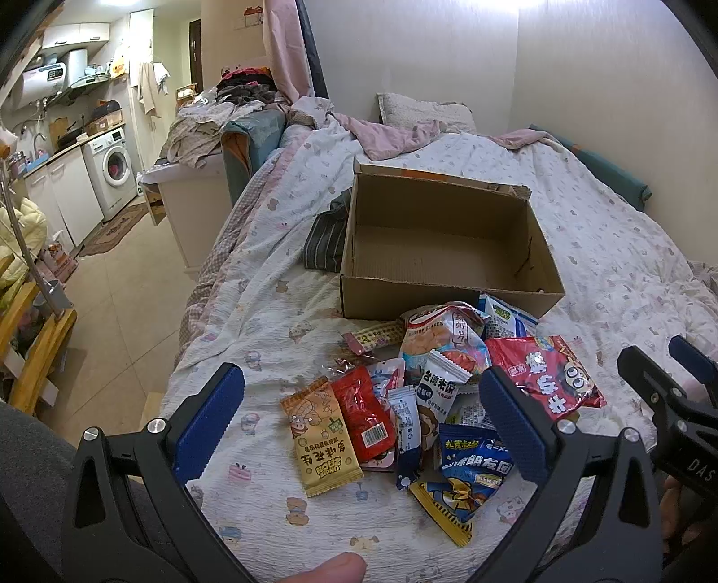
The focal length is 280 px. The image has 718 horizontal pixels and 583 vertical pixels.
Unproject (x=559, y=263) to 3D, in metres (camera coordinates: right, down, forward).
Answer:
(0.399, -0.049, 0.452)

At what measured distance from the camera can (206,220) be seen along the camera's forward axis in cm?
81.8

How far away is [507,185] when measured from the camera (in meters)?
0.453

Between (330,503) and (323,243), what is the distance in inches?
13.92

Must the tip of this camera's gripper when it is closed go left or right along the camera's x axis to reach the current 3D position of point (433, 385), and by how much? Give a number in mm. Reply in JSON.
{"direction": "right", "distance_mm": 59}

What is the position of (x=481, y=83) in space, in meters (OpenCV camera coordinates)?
(0.824, -1.396, 1.372)

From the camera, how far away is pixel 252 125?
0.491m

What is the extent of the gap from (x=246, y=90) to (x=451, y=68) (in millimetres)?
1356

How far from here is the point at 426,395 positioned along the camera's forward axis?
21.4 centimetres

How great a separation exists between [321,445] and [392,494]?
0.077m

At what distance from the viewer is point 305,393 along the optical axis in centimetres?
26.0

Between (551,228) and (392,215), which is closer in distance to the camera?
(392,215)

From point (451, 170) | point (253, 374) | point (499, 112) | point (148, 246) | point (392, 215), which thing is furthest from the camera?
point (499, 112)

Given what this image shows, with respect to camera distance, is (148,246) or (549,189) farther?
(148,246)

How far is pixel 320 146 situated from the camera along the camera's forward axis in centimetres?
67.6

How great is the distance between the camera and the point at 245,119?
0.515 meters

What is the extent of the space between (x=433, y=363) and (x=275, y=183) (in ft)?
1.554

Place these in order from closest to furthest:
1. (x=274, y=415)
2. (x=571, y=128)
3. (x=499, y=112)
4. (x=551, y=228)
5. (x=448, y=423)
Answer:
(x=448, y=423) → (x=274, y=415) → (x=551, y=228) → (x=571, y=128) → (x=499, y=112)

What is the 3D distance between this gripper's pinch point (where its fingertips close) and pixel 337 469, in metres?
0.133

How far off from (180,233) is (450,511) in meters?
1.092

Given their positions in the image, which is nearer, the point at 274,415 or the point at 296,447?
the point at 296,447

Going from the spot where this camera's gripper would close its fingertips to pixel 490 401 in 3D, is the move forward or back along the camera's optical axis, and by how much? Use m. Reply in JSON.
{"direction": "back", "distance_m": 0.037}

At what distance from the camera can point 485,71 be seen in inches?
51.47

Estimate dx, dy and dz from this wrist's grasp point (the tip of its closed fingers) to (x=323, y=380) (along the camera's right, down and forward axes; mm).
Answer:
(-37, 57, 134)

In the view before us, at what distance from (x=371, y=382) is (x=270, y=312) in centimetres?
17.7

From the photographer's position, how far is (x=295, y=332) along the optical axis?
0.325m

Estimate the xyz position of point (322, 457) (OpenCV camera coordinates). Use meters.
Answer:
(-0.033, 0.149, 0.208)
